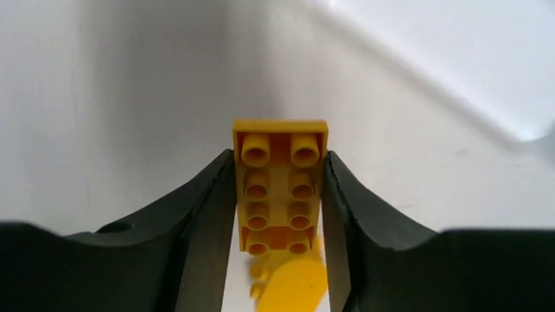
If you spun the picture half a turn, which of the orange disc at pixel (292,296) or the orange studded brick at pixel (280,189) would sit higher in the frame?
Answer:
the orange disc
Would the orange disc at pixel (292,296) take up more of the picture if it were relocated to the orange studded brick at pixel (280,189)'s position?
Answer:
yes
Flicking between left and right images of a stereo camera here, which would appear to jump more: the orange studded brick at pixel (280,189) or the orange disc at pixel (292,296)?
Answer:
the orange studded brick
